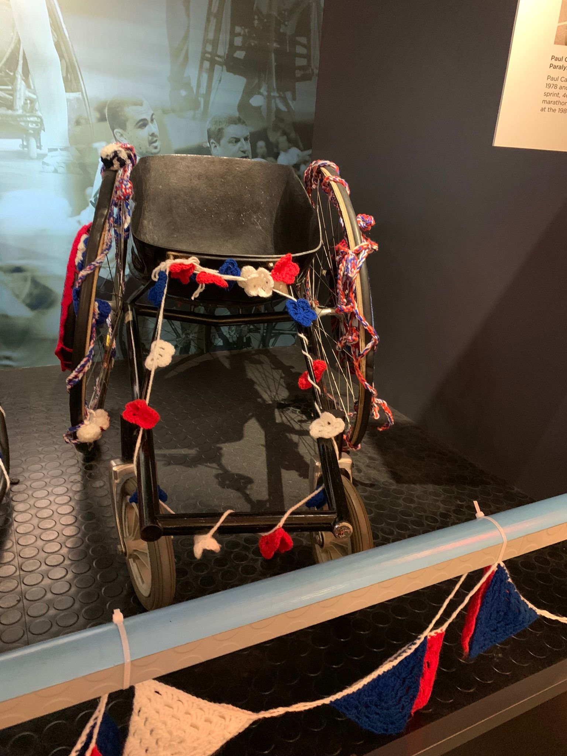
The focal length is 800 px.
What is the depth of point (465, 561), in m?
1.011
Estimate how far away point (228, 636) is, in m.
0.890
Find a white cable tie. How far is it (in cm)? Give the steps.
Location: (124, 646)
Opposite edges: (118, 609), (129, 687)
Size in pixels = sqrt((129 - 118)**2 + (687 - 609)**2) = 79 px
Actual size ~ 8.4 cm
Distance = focal length * actual size / size in pixels = 800 * 8.4 / 79 = 85.1 cm
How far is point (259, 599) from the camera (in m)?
0.904
